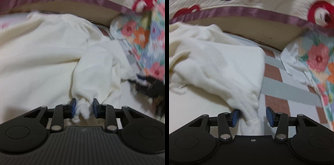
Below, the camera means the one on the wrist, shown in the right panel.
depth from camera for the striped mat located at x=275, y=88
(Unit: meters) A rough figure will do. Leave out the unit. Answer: 0.25
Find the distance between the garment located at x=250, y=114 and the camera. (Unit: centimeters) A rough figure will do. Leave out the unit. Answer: 13
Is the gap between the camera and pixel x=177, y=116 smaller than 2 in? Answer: no
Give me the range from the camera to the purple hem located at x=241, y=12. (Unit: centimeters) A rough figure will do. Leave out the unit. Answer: 32
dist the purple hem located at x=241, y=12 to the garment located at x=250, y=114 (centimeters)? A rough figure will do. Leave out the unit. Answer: 40
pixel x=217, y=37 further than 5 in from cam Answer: yes
